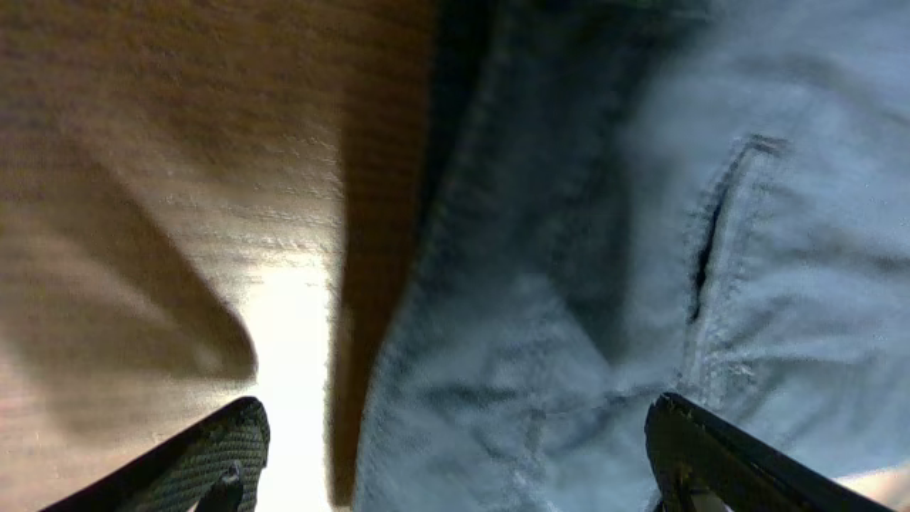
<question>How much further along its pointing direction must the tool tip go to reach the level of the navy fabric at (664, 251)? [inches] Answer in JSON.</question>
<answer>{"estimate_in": 1.8}</answer>
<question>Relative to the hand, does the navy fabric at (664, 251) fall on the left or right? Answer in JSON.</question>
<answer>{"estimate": "right"}</answer>
